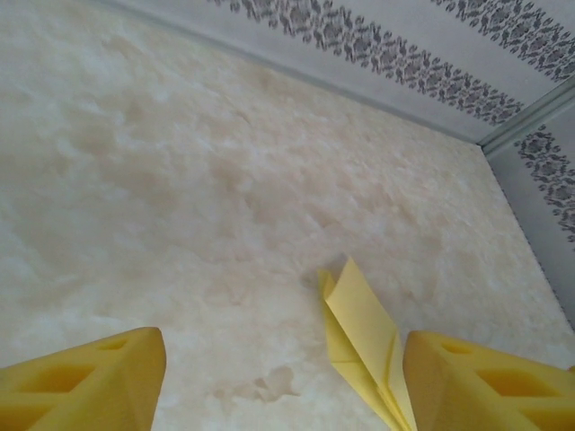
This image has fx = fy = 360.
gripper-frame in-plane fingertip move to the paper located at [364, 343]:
7.6 centimetres right, 18.1 centimetres down
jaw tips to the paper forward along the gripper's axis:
18.0 centimetres
